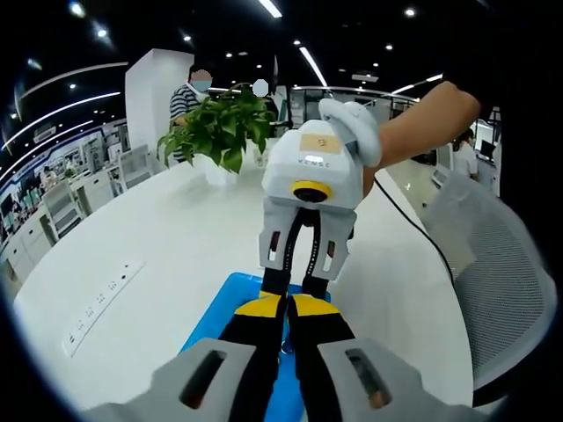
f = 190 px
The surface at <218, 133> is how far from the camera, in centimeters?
47 centimeters

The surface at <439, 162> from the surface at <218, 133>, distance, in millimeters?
2369 millimeters

